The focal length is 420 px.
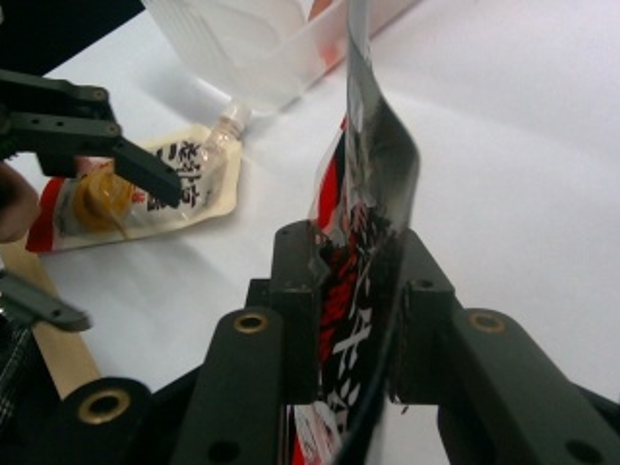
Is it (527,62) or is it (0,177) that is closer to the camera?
(0,177)

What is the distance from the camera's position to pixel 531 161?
9.11 inches

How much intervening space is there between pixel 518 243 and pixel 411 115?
11.4cm

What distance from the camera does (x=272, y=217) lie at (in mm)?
261

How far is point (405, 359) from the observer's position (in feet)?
0.255

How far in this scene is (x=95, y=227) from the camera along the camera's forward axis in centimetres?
28.2

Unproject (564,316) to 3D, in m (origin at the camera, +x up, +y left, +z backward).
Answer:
(-0.037, -0.110, -0.183)

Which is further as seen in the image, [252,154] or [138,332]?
[252,154]

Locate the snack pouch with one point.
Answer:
(361, 241)

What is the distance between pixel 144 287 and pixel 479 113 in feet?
0.768

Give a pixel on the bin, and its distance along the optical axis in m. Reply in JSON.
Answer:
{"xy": [254, 45], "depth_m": 0.276}

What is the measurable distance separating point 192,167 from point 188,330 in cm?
11.7

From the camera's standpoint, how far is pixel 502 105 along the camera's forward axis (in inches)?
10.28

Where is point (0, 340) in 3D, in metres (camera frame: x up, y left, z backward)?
(-0.100, 0.287, -0.384)

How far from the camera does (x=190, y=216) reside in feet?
0.883

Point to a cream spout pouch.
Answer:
(138, 190)

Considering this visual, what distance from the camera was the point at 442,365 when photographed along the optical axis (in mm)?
73

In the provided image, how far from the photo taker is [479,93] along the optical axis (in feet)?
0.891

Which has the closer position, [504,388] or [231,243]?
[504,388]

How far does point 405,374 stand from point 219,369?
0.037 metres
